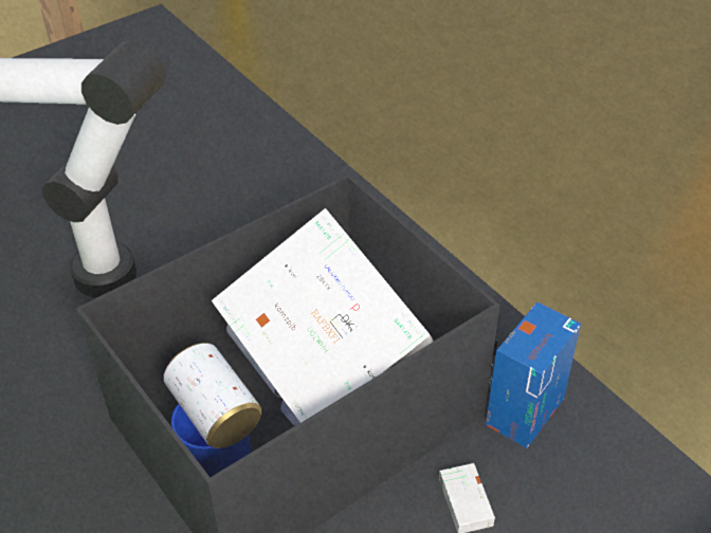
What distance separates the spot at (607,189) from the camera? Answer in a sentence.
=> The spot at (607,189) sits about 8.6 feet away.
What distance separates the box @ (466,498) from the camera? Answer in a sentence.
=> The box @ (466,498) sits about 4.0 feet away.
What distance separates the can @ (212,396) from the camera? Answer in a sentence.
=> The can @ (212,396) sits about 3.8 feet away.
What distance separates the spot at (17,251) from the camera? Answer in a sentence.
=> The spot at (17,251) sits about 5.1 feet away.
